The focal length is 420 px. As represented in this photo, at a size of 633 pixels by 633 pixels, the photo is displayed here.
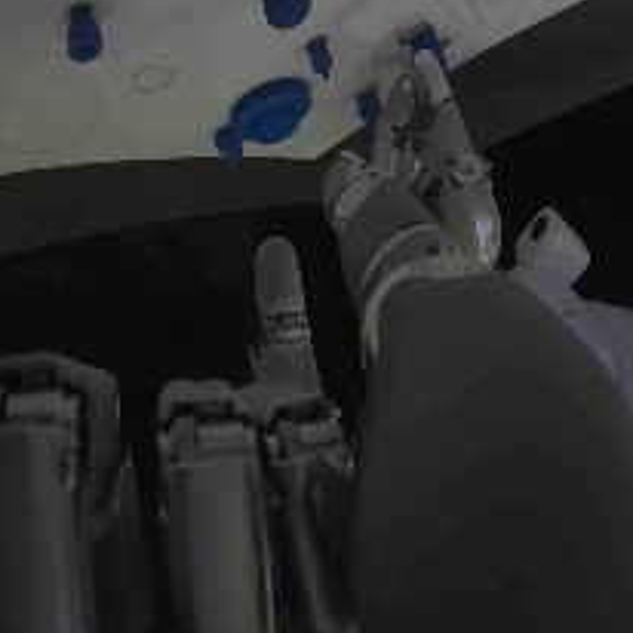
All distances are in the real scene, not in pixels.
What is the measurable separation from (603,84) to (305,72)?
1.751ft

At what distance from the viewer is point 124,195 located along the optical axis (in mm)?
347

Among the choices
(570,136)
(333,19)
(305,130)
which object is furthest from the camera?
(570,136)

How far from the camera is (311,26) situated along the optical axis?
22.4 centimetres

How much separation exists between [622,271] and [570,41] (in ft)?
3.463

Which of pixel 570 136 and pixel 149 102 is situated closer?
pixel 149 102

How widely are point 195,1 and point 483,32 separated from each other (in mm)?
230

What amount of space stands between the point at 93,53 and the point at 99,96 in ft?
0.266

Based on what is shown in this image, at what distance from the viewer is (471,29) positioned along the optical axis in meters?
0.268

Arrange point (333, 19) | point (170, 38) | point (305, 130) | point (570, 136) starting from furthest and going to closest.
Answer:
point (570, 136) → point (305, 130) → point (333, 19) → point (170, 38)

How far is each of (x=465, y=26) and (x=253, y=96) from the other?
157 millimetres

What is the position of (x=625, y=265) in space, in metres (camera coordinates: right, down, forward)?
(0.989, -0.145, 1.084)

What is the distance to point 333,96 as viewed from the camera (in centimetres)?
32.6

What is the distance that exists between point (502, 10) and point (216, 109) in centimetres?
21.1

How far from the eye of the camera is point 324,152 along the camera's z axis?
0.460m

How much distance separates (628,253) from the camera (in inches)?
42.35

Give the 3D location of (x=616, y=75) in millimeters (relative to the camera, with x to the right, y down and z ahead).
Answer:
(437, -302, 474)

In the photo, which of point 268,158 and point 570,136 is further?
point 570,136

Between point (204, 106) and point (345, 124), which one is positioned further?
point (345, 124)

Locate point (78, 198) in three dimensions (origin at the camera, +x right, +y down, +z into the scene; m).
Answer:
(-0.196, -0.078, 0.307)

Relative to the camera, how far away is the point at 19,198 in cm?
26.0

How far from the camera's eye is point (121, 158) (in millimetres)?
279

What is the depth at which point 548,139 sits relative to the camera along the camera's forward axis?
118.6 centimetres
